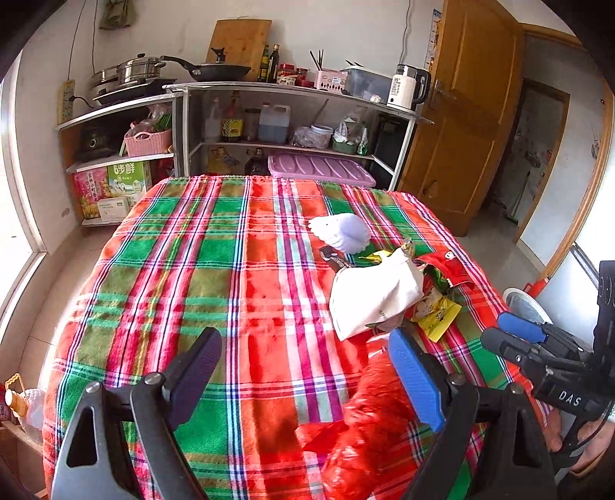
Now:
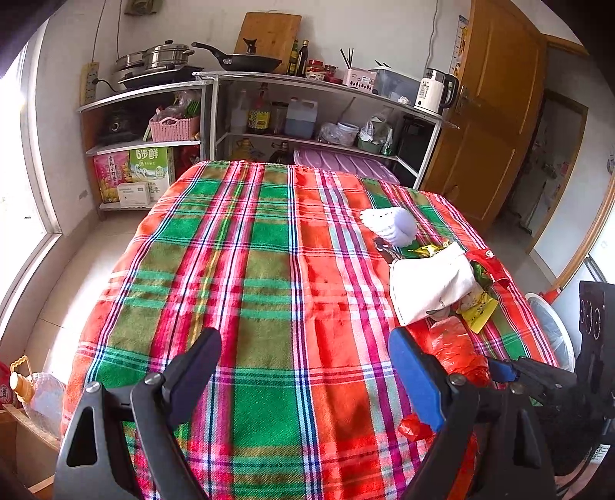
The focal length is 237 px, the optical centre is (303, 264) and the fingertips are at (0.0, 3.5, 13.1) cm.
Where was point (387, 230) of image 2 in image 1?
[334, 239]
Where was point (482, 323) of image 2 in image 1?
[441, 331]
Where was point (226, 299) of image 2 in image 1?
[169, 317]
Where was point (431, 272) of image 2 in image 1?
[372, 282]
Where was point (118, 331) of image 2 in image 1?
[82, 349]
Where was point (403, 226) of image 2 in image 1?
[352, 232]
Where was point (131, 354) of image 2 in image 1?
[92, 368]
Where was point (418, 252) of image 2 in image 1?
[369, 259]
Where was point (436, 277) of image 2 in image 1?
[377, 288]
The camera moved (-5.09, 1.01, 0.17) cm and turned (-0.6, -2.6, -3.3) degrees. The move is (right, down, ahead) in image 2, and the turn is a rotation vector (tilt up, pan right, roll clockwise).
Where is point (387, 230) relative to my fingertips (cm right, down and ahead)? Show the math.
Same point in image 1: (334, 239)
Lens distortion: too large to triangulate
Estimated depth ~ 26.7 cm
Right of the camera ~ 9.9 cm
Down from the camera ~ -4.0 cm
Offset = (right, down, depth) - fingertips = (9.9, -4.0, 26.7) - (0.0, 3.5, 13.1) = (9.9, -7.5, 13.6) cm
Between the fingers? no
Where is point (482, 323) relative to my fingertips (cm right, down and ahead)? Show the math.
Same point in image 1: (441, 331)
Lens distortion: too large to triangulate
Estimated depth ~ 20.7 cm
Right of the camera ~ 20.3 cm
Down from the camera ~ 6.7 cm
Offset = (right, down, depth) - fingertips = (20.3, 6.7, 20.7) - (0.0, 3.5, 13.1) = (20.3, 3.2, 7.6) cm
Between the fingers? no
